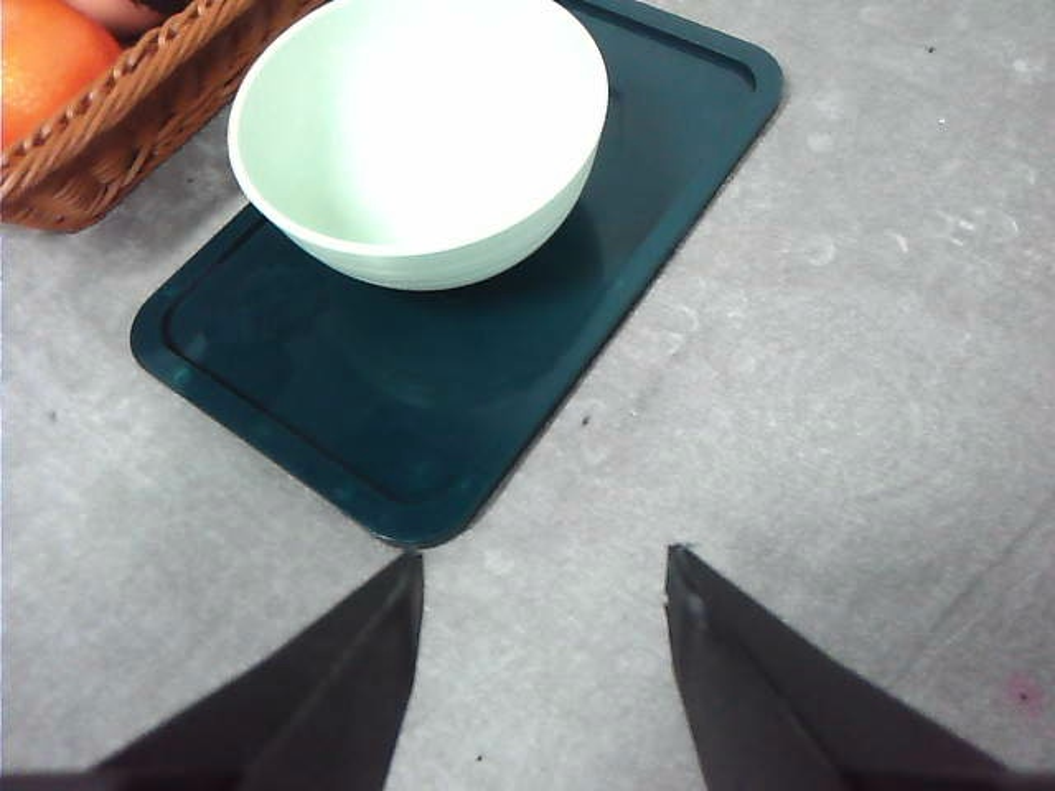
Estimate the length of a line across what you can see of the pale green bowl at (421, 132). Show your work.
Real span ≈ 12.8 cm
Opposite edges: (228, 145), (597, 145)
Span in pixels = 597 − 228 = 369 px
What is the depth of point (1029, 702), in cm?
22.1
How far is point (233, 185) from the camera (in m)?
0.332
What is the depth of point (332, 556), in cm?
25.5
